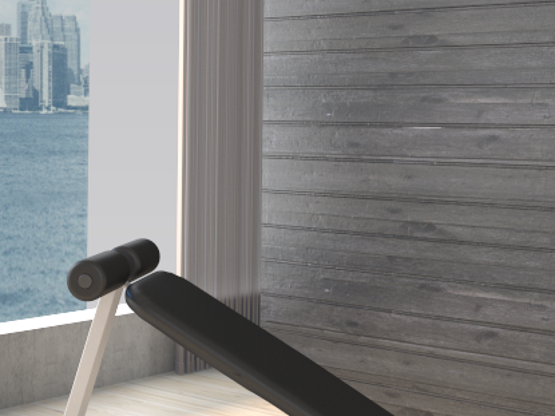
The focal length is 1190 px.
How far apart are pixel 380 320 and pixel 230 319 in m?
1.57

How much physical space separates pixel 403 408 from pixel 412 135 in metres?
0.91

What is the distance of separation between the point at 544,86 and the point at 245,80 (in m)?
1.65

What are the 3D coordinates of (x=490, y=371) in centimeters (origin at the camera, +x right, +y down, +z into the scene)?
(67, 51, 382)

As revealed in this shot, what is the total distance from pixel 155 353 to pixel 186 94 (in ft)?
3.40

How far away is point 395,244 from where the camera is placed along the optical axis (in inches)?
158

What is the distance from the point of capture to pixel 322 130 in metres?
4.19

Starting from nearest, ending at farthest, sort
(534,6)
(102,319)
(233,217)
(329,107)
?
(102,319)
(534,6)
(329,107)
(233,217)

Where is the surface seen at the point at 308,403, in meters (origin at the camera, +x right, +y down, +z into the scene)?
(0.06, 0.38, 2.34)

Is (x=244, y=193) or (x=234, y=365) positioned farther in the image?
(x=244, y=193)

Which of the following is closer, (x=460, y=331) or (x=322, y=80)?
(x=460, y=331)

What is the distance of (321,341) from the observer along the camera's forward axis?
4.24m

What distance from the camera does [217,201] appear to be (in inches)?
193

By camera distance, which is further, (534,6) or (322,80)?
(322,80)

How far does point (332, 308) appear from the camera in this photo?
4204 millimetres

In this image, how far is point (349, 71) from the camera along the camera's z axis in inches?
161

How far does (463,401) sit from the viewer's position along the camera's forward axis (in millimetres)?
3892

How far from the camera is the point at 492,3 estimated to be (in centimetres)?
373

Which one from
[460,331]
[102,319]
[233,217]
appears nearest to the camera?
[102,319]

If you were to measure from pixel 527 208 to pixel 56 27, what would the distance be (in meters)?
30.5

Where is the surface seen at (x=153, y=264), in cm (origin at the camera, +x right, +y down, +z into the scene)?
(-28, 12, 268)

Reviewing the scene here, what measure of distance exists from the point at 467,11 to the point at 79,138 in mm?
30327

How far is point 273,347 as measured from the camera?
101 inches
